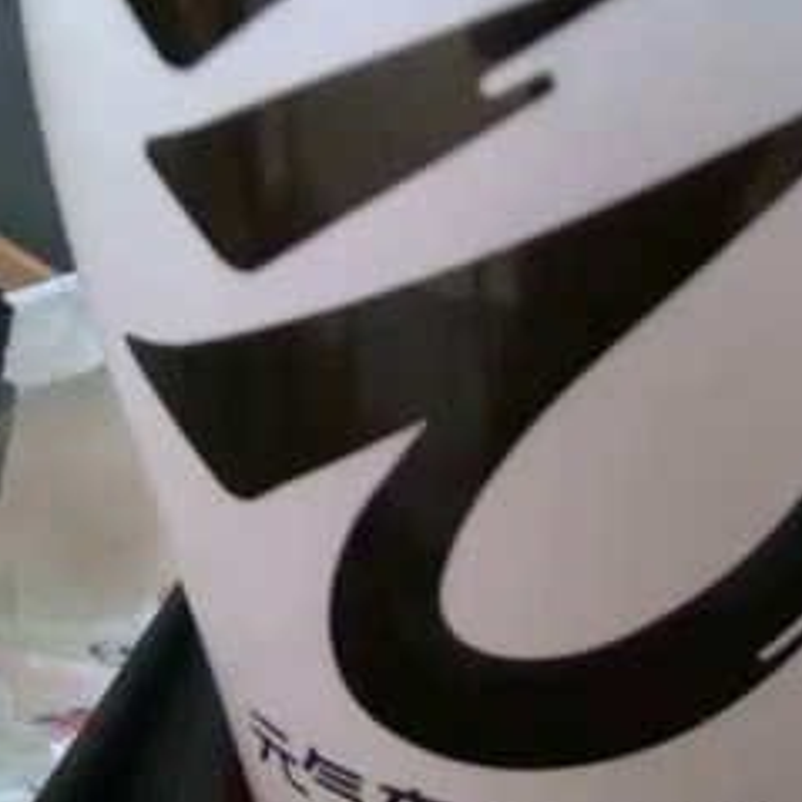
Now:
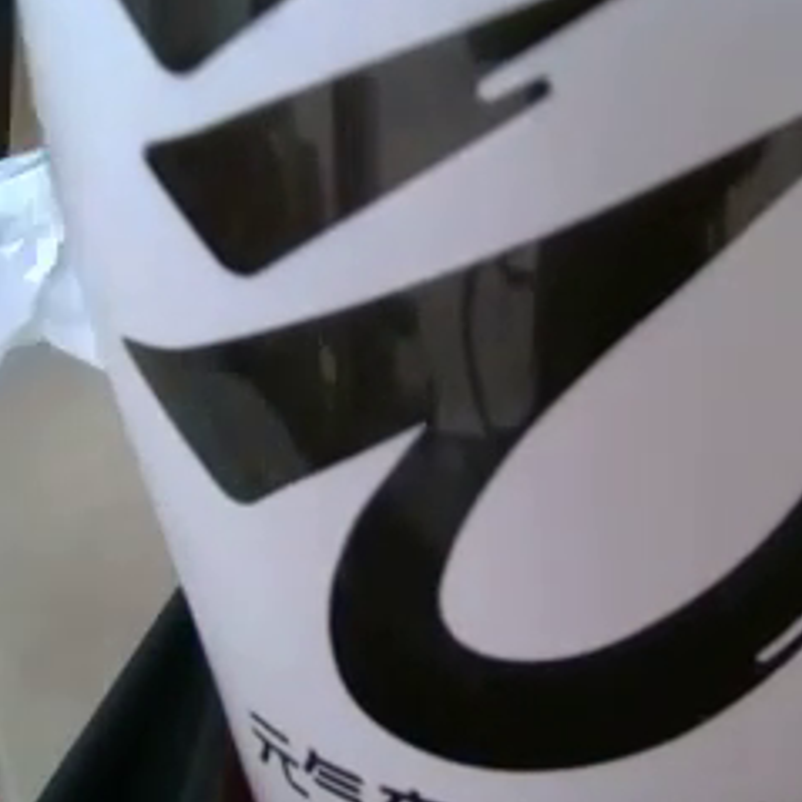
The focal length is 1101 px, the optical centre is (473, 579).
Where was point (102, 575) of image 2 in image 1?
[103, 498]
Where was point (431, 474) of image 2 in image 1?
on the gripper
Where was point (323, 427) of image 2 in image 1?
on the gripper
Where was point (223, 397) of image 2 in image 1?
on the gripper
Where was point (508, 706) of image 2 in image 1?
on the gripper
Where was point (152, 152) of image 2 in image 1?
on the gripper
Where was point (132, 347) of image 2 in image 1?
on the gripper
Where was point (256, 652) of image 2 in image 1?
on the gripper
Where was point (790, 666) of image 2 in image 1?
on the gripper
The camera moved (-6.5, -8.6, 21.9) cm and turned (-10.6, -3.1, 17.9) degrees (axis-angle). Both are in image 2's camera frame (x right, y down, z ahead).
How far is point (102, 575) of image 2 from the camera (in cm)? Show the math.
In image 1: (103, 498)
Lens distortion: small
With the camera's turn undone = (103, 498) rotated by (10.6, 3.1, -17.9) degrees = (122, 405)
Shift in y = 405 - 575 = -170 px
Pixels from centre = 405 - 579 = -174 px
Depth = (focal length * move down - pixels from centre * move ahead) / shift = (1101 * (-8.6) - (-174) * 21.9) / (-170) = (-9468.6 - (-3810.6)) / (-170) = -5658 / (-170) = 33.3 cm
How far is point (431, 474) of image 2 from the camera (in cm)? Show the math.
In image 1: it moves with the camera, so can't triangulate
Depth by eye: about 5.8 cm
